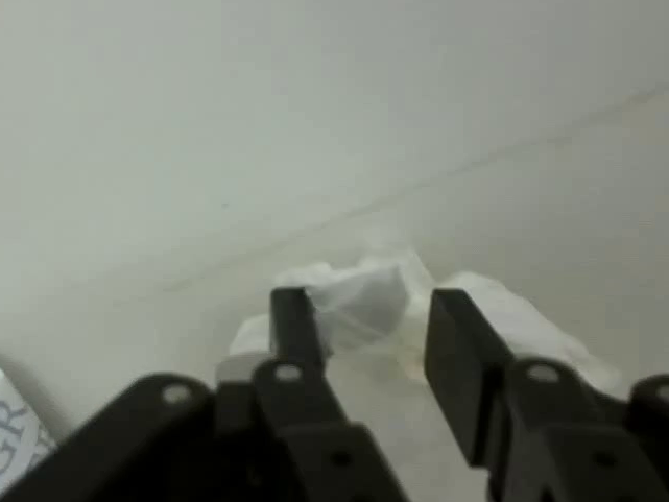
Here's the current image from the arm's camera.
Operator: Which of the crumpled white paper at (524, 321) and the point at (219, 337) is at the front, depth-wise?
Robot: crumpled white paper at (524, 321)
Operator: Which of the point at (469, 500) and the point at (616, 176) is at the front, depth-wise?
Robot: point at (616, 176)
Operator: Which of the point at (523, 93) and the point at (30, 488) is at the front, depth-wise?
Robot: point at (30, 488)
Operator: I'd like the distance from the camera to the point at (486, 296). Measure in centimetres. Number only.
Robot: 19.5
